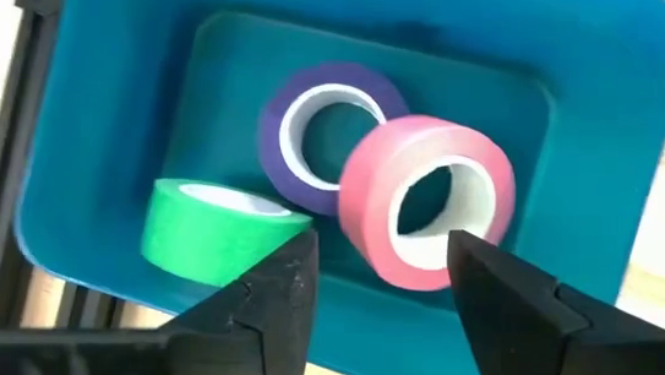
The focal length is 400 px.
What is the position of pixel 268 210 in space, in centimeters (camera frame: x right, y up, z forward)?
(-2.5, -0.9, 15.8)

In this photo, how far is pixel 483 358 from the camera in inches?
3.30

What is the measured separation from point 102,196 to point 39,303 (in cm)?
8.9

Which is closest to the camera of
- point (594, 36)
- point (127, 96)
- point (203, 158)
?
point (594, 36)

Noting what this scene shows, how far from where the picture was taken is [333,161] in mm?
184

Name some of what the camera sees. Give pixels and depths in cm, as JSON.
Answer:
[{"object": "pink tape roll", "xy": [424, 206], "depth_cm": 17.5}, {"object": "flat purple roll", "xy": [319, 120], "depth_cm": 18.5}, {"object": "green roll", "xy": [208, 231], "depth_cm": 13.4}]

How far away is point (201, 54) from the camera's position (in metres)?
0.19

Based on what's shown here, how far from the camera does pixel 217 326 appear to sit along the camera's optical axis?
0.06 metres

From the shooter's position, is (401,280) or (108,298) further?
(108,298)

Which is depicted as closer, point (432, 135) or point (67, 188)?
point (432, 135)

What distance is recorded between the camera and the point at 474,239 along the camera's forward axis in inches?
3.79

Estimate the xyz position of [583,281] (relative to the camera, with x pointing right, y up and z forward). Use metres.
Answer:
(0.079, -0.029, 0.121)

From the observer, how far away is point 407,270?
126mm

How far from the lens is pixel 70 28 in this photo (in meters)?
0.14

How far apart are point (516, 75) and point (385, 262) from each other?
0.10 meters

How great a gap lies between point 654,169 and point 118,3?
0.18m

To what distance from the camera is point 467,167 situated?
13.0 centimetres
